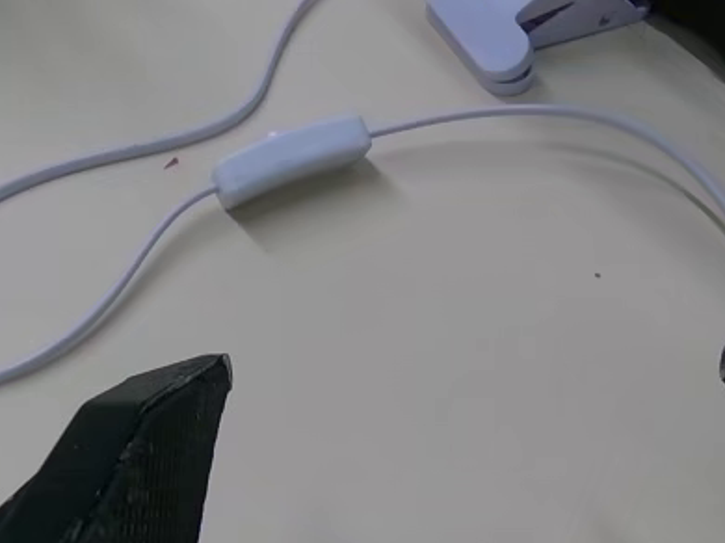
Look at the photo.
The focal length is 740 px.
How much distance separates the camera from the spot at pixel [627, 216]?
0.280 m.

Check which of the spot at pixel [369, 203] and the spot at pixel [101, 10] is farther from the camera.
The spot at pixel [101, 10].

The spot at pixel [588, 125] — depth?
0.309 m.

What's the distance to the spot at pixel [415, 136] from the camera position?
0.300 m.

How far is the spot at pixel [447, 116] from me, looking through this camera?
0.307 m.

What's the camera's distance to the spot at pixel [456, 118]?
0.307 m.

